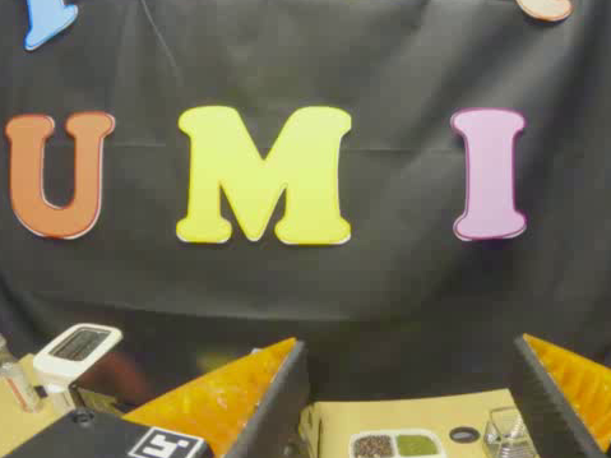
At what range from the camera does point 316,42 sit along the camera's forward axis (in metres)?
0.755

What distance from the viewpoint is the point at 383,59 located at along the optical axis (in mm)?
749

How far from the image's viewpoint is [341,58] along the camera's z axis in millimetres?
758

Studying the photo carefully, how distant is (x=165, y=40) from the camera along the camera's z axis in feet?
2.524

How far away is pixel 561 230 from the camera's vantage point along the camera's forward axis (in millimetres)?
745

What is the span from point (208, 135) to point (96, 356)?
540mm

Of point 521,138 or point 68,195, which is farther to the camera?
point 68,195

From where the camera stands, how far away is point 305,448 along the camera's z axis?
1.561 feet

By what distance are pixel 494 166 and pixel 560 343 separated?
50.3cm

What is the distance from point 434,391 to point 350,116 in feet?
2.296

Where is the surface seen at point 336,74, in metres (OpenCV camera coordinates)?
(0.050, -0.349, 0.764)

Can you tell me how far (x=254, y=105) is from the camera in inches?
30.95

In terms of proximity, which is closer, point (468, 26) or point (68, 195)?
point (468, 26)

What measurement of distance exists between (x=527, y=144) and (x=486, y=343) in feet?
1.635

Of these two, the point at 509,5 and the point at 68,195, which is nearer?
the point at 509,5

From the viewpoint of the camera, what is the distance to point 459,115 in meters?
0.733

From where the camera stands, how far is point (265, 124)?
2.591ft

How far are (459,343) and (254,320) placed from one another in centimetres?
43.0

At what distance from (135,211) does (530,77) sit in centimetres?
88.4

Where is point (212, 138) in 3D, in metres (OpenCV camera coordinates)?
(-0.195, -0.200, 0.799)

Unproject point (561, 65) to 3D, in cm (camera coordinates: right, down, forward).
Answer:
(52.6, -39.4, 67.6)
